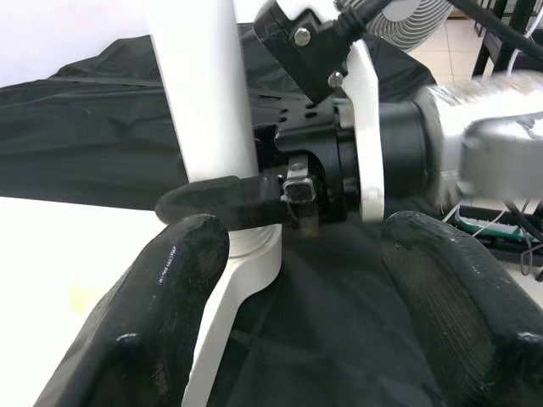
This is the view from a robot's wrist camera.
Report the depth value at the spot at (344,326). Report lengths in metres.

0.218 m.

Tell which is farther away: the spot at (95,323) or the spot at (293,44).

The spot at (293,44).

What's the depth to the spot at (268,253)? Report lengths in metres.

0.212 m.

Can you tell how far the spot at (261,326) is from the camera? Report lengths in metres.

0.224 m.

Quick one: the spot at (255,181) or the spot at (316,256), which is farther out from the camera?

The spot at (316,256).

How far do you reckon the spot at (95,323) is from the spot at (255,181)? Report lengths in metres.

0.097 m.

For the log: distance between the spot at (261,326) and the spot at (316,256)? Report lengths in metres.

0.068 m.

